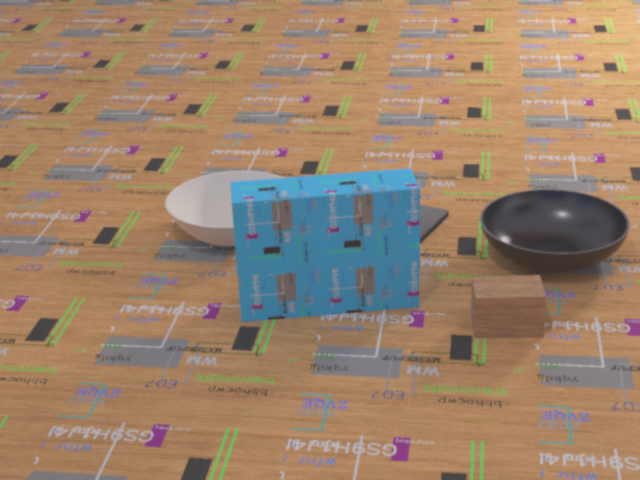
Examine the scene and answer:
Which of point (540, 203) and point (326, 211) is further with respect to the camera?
point (540, 203)

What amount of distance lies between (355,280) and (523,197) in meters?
0.324

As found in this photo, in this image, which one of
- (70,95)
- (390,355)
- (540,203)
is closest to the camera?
(390,355)

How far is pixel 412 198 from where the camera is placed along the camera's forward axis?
4.302ft

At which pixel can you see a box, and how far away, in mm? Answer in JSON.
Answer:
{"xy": [327, 244], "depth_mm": 1328}

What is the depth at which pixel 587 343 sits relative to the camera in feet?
4.240

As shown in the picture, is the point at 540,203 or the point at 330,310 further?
the point at 540,203

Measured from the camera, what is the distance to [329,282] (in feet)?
4.434

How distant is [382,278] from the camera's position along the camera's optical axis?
4.449 feet

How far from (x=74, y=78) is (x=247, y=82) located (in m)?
0.353

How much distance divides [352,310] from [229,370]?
0.185 m

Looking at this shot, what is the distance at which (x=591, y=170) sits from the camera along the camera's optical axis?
172.5 centimetres

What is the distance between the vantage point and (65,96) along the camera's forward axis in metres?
2.129

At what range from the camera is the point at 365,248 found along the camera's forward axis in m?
1.335

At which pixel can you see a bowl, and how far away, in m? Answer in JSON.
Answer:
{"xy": [554, 229], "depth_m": 1.534}

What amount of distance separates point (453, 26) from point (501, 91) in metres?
0.425

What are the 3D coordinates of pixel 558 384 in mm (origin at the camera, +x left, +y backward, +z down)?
(-260, -1222, 158)

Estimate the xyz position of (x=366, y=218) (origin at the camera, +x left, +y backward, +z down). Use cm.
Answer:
(-5.5, -131.7, -2.5)

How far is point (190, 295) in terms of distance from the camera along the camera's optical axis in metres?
1.429
